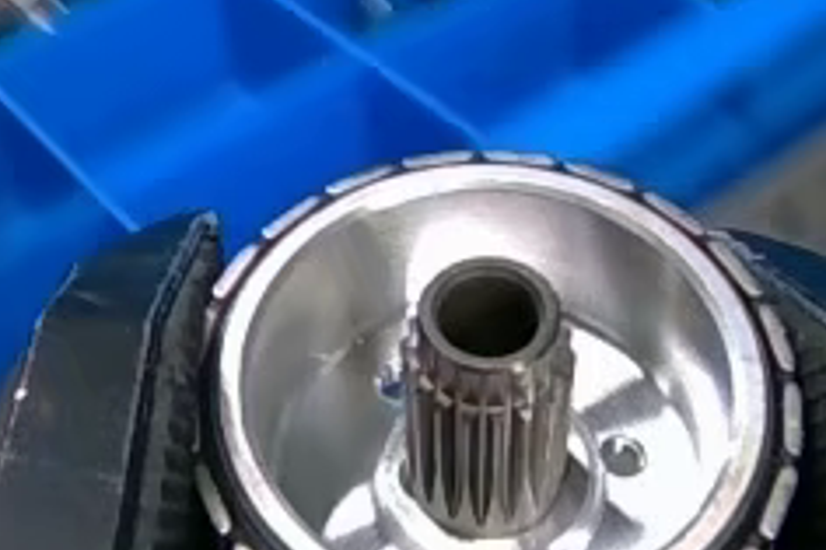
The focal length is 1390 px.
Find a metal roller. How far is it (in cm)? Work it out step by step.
Pixel: (505, 418)
Endpoints: (209, 466), (789, 495)
Size in pixels = √((789 - 209)² + (495 - 466)²) = 581 px
Physical size ≈ 3.3 cm
Distance from the camera = focal length · physical size / size in pixels = 1390 · 3.3 / 581 = 7.9 cm
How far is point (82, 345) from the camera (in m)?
0.081
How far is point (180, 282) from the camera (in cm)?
9.1
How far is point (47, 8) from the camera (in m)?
0.289
